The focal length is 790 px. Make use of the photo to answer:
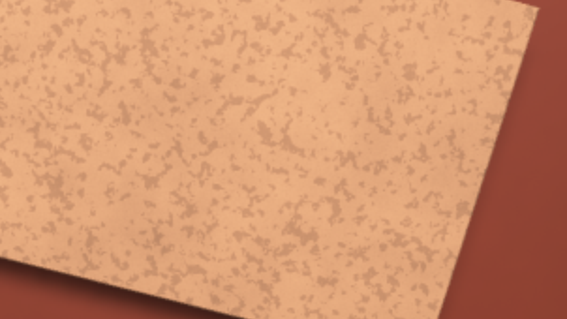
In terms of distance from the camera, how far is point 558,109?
36.0cm

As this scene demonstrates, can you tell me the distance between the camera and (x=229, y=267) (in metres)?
0.328

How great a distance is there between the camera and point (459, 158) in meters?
0.325

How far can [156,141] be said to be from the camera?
12.56 inches

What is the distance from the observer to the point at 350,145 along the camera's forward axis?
323 millimetres

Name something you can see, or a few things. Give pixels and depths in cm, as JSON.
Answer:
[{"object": "box", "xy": [226, 115], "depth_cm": 31.9}]
